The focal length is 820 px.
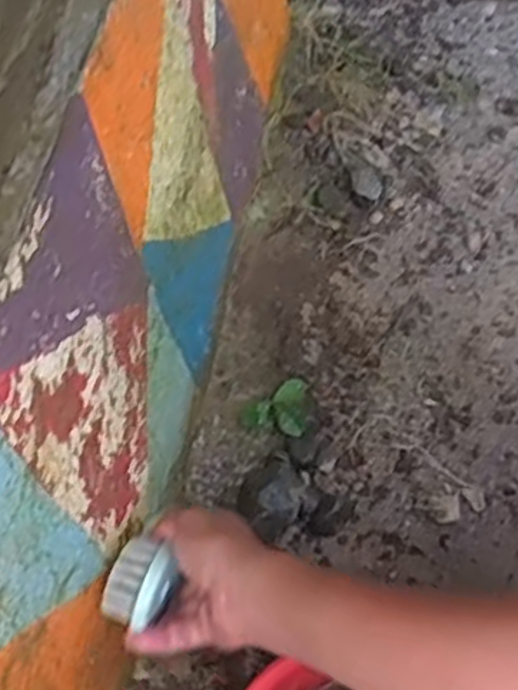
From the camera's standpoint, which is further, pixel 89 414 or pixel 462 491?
pixel 462 491

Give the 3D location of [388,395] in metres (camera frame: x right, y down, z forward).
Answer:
(0.110, 0.043, 0.692)

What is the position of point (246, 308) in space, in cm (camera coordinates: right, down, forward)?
(-1.0, -3.3, 73.8)

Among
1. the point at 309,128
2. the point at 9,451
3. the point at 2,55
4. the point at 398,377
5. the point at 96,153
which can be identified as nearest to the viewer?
the point at 2,55

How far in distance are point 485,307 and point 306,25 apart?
37.6cm

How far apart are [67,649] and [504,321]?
1.503 feet

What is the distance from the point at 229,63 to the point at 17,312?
36.5 centimetres

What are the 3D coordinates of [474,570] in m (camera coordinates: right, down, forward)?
(0.164, 0.172, 0.619)

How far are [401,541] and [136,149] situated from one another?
35.9 centimetres

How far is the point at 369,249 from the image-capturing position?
780 millimetres

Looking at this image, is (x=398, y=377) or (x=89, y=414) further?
(x=398, y=377)

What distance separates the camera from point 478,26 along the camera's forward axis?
0.945 m

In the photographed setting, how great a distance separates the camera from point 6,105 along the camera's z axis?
1.091 feet

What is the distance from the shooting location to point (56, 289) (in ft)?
1.341

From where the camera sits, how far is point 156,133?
518 mm

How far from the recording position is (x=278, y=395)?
0.684 m

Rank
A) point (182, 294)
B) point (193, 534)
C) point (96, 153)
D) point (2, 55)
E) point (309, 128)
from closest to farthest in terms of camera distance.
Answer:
point (2, 55) → point (96, 153) → point (193, 534) → point (182, 294) → point (309, 128)

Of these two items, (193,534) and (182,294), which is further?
(182,294)

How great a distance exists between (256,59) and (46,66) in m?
0.397

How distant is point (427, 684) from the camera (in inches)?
14.47

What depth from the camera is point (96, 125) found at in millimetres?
430

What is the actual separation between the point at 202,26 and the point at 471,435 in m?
0.383

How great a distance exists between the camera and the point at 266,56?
0.775 meters
